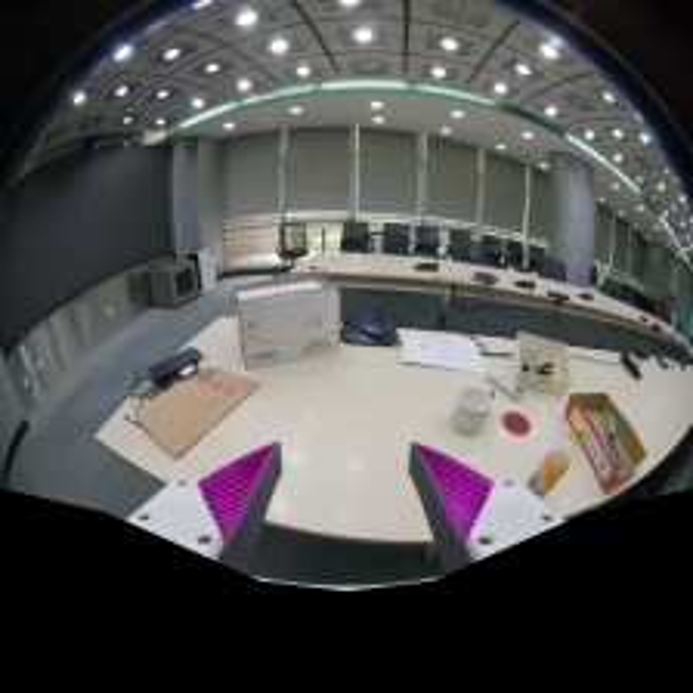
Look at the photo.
Of the white table at (341,419) and the white box at (286,320), which is a longer way from the camera? Reply in plain English.
The white box sits farther back.
Does the brown board at (193,406) fall at a range of less than 100 centimetres from the camera? Answer yes or no.
Yes.
How far into the scene is the point at (304,264), counting from the camera in cm? Reply in plain English.
I'd estimate 232 centimetres.
For this image, determine the depth of the point at (366,196). [cm] Reply in plain English.
Somewhere near 474 centimetres.
How far from the camera would you say the point at (187,171) is in cm? Reply in plain English.
Roughly 326 centimetres.
